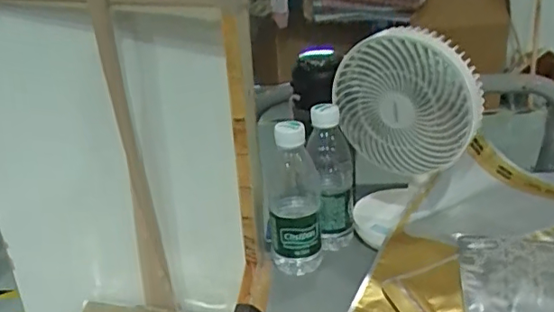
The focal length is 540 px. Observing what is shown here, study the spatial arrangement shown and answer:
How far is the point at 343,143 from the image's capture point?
66.1cm

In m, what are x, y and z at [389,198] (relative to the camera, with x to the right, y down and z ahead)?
(0.150, 0.057, 0.717)

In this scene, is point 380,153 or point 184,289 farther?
point 184,289

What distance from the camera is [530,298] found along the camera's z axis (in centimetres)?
51.8

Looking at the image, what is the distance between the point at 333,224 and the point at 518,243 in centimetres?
20.8

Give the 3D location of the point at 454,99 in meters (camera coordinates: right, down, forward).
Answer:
(0.184, -0.059, 0.557)

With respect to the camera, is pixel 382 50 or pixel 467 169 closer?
pixel 382 50

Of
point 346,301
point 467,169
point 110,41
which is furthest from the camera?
point 467,169

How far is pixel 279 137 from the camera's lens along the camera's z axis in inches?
22.19

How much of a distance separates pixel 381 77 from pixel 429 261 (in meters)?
0.211

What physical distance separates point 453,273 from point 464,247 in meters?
0.043

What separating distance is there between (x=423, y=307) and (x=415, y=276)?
0.136 ft

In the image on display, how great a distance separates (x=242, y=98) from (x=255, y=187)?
0.353 feet

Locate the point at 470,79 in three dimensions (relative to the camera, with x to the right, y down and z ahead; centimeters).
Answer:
(19.6, -7.7, 54.4)

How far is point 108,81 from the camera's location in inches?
22.67

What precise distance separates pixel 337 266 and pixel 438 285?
118mm

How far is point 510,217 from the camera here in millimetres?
639

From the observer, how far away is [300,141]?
56.7 centimetres

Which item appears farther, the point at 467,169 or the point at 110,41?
the point at 467,169

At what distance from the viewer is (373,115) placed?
2.036 feet

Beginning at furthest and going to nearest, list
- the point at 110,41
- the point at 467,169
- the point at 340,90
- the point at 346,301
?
the point at 467,169 > the point at 340,90 > the point at 346,301 > the point at 110,41

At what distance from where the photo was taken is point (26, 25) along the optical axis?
55.0 centimetres

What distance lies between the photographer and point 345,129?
25.55 inches
